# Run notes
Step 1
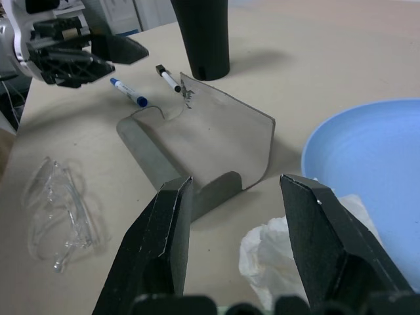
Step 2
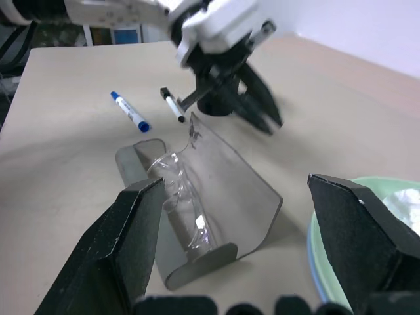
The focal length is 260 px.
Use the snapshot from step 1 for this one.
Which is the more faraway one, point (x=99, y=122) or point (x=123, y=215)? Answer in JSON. {"value": "point (x=99, y=122)"}
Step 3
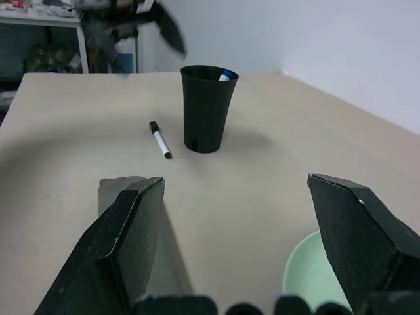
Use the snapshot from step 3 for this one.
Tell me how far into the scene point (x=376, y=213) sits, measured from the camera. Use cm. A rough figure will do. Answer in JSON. {"value_cm": 7}
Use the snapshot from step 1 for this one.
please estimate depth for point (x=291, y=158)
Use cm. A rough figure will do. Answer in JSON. {"value_cm": 23}
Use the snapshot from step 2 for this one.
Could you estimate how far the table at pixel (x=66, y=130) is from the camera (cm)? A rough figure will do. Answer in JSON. {"value_cm": 33}
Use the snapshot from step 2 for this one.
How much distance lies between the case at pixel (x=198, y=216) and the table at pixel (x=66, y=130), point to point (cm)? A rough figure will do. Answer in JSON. {"value_cm": 22}
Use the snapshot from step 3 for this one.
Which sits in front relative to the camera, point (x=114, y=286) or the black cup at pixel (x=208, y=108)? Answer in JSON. {"value": "point (x=114, y=286)"}
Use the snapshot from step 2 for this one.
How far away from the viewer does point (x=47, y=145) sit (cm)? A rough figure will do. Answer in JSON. {"value_cm": 30}
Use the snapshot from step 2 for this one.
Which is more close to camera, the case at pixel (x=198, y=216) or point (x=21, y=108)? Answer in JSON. {"value": "case at pixel (x=198, y=216)"}
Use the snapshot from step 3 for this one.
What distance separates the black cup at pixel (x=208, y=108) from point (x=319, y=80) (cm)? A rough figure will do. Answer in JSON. {"value_cm": 57}
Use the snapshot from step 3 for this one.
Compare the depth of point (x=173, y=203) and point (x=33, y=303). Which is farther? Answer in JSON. {"value": "point (x=173, y=203)"}
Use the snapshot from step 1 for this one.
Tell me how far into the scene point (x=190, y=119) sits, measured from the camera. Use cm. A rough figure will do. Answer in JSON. {"value_cm": 31}
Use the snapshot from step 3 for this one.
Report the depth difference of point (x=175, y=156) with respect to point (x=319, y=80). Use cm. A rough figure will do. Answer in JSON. {"value_cm": -40}
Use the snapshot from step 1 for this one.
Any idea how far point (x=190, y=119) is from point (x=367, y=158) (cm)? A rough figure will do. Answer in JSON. {"value_cm": 19}
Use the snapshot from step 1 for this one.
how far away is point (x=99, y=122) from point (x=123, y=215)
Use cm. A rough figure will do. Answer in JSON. {"value_cm": 18}
